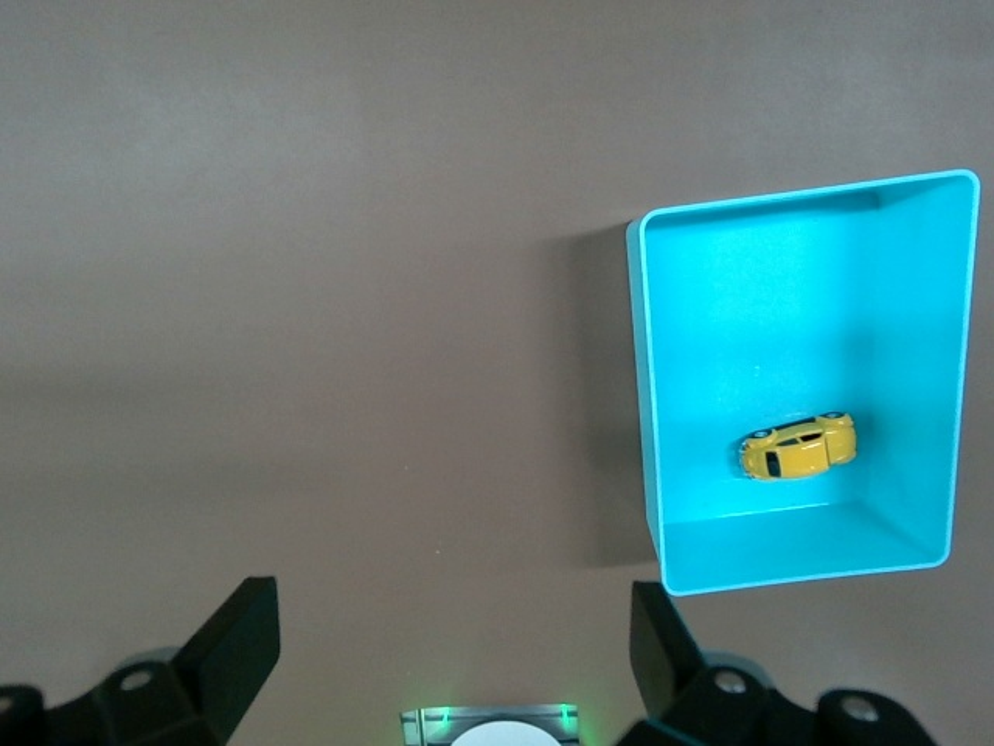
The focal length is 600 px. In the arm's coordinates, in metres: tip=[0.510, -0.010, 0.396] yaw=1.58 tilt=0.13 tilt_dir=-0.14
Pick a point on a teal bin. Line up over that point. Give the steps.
Teal bin: pixel (645, 389)
Going straight down, the gripper lands at: (492, 335)
Offset right in the picture ≈ 0.128 m
Offset up in the picture ≈ -0.035 m
Picture right, in the arm's axes = (cos(yaw), sin(yaw)) = (cos(1.58), sin(1.58)) = (-0.009, 1.000)
Picture up, in the arm's axes = (-sin(yaw), cos(yaw)) = (-1.000, -0.009)
Move = offset right × picture right + offset up × picture up = 0.128 × (-0.009, 1.000) + (-0.035) × (-1.000, -0.009) = (0.034, 0.128) m
Goal = tip + move = (0.510, -0.010) + (0.034, 0.128) = (0.544, 0.118) m
Distance to move = √(0.034² + 0.128²) = 0.132 m
Lined up already (within 0.02 m)? 0.132 ≥ 0.02, so no
